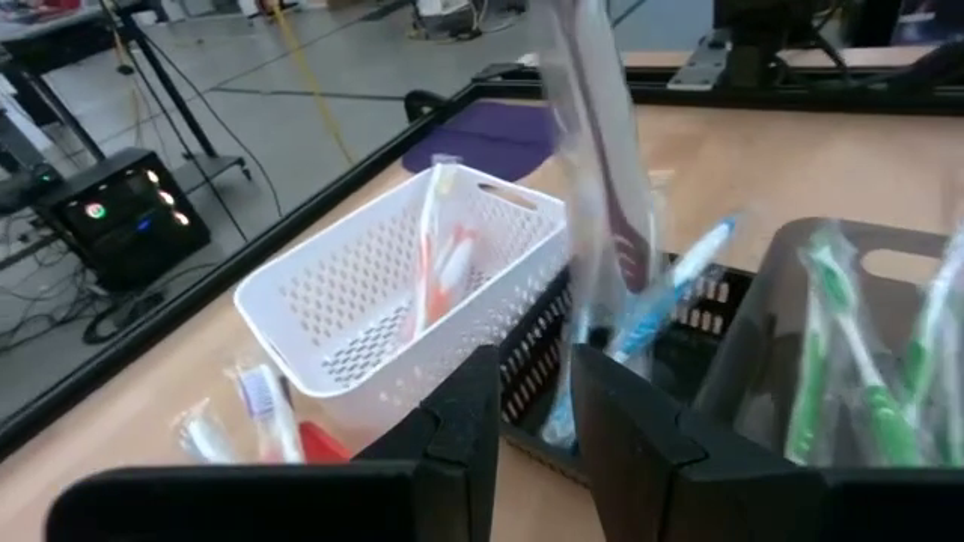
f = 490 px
(1) Suppose the image is mirrored across its vertical midline. Is the black basket located at 710,301 then right or left of centre?
Solution: Left.
(2) Which way should the black basket located at 710,301 slide to reach the nearer side edge of the photo, left or right?
Solution: Right.
